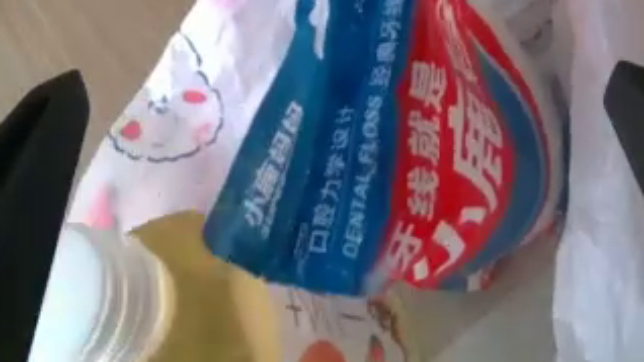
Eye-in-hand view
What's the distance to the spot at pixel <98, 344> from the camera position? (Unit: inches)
6.3
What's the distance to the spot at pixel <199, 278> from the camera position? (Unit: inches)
7.3
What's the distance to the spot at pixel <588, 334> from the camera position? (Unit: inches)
8.2
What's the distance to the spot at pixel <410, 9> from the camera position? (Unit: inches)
7.5
